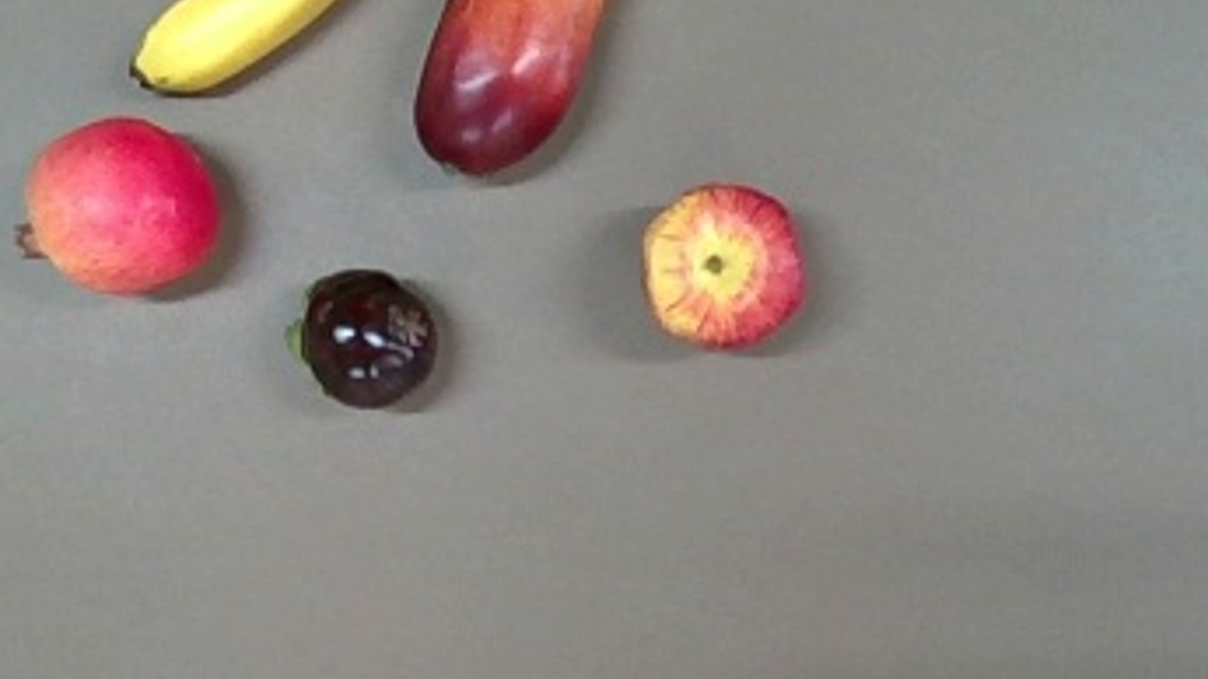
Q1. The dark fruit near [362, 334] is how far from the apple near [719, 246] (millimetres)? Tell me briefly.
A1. My estimate is 155 mm.

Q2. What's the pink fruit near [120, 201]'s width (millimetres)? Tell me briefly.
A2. About 78 mm.

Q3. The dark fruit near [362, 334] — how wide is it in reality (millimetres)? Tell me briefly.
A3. About 60 mm, judging by the image.

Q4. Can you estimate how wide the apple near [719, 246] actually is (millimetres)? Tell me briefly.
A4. Close to 66 mm.

